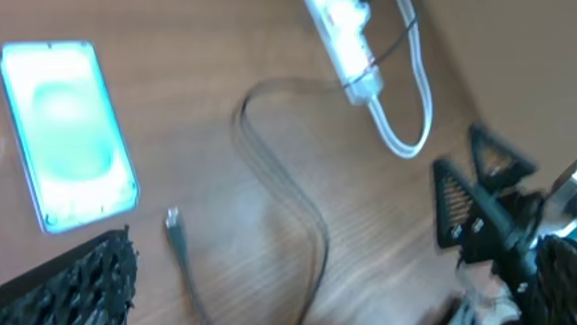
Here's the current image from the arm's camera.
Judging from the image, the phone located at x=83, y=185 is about sixteen centimetres long.
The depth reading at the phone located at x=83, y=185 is thirty-four centimetres.
